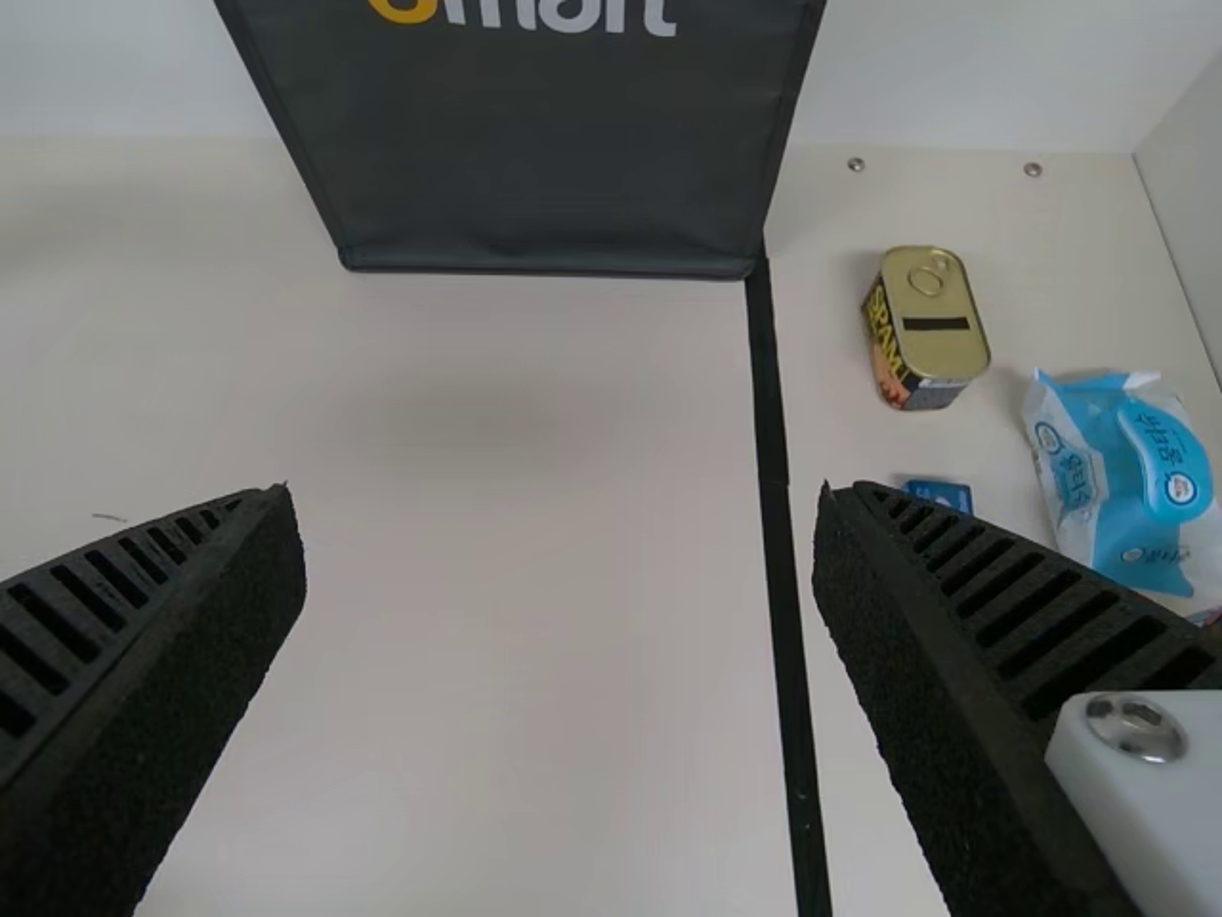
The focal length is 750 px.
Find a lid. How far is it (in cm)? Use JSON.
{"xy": [936, 316], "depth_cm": 47.5}
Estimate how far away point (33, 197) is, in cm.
55.4
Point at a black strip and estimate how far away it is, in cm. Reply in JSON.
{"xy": [808, 849], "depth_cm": 38.6}
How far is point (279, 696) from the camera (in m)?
0.412
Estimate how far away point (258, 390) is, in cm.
49.0
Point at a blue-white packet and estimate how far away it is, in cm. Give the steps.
Location: (1121, 463)
Endpoints: (1100, 375), (1154, 590)
Apparent size = √((1154 - 1100)² + (590 - 375)²) = 222 px
True size ≈ 13.4 cm
Distance from the camera = focal length · true size / apparent size = 750 · 13.4 / 222 = 45.3 cm
